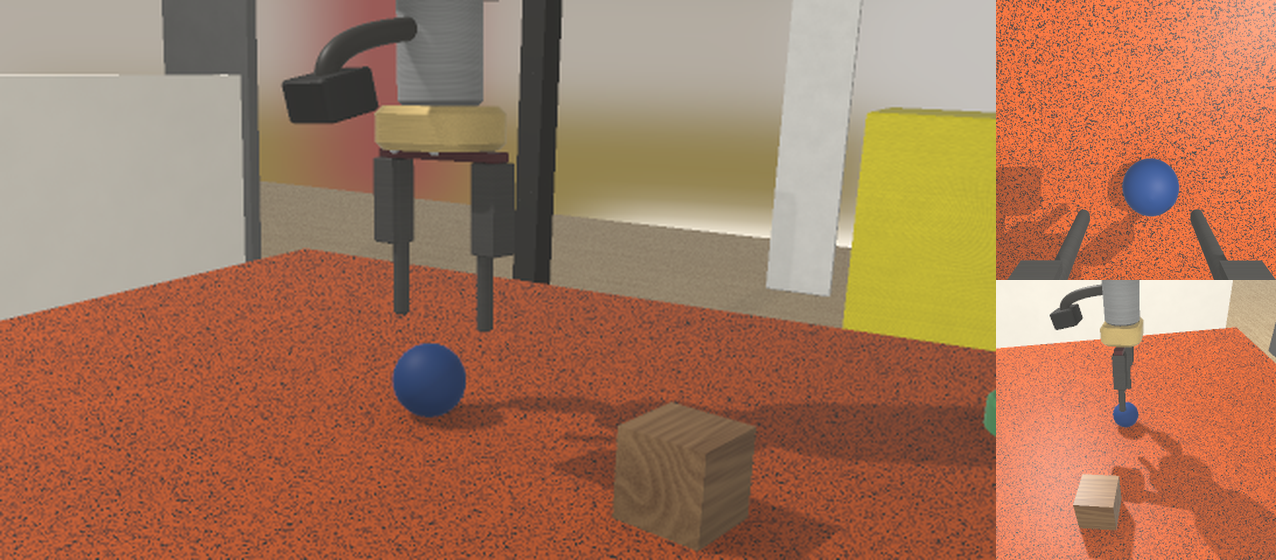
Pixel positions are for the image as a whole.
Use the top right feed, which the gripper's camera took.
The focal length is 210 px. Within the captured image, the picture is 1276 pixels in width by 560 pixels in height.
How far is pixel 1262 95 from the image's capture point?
17.5 centimetres

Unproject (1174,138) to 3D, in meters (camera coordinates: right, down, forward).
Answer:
(0.034, -0.002, 0.187)

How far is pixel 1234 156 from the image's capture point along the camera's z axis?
0.614 feet

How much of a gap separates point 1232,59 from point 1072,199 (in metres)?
0.19

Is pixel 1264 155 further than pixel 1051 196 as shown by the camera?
No

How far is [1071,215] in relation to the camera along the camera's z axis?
8.29 inches

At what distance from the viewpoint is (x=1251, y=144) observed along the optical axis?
184 millimetres

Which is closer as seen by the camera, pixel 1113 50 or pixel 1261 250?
pixel 1113 50

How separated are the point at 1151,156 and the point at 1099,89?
0.07m

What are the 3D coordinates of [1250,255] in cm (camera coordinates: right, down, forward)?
(11.2, 11.3, 20.7)

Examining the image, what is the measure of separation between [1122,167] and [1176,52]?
0.359 feet

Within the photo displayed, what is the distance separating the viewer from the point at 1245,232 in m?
0.20

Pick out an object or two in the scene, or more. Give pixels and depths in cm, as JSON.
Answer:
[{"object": "ball", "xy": [1150, 187], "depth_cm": 15.1}]

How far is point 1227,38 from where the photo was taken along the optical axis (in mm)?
168

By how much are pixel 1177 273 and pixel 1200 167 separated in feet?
0.38

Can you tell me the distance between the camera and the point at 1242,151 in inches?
7.32

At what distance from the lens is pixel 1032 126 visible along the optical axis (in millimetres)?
194
